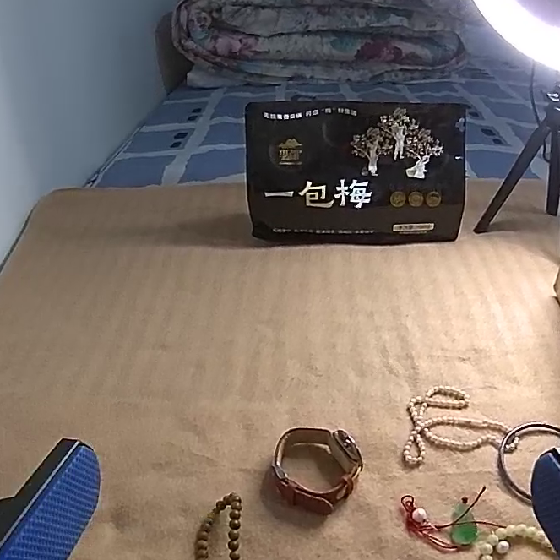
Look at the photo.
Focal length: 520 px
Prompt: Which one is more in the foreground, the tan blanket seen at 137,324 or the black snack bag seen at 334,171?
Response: The tan blanket is nearer the lens.

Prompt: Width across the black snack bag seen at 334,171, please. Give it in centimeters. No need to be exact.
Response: It measures about 15 centimeters.

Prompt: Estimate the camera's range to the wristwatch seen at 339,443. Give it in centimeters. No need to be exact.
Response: Close to 34 centimeters.

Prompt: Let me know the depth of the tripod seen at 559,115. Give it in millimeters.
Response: Roughly 486 millimeters.

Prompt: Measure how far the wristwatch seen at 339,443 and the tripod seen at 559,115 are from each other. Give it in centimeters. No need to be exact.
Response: Somewhere around 41 centimeters.

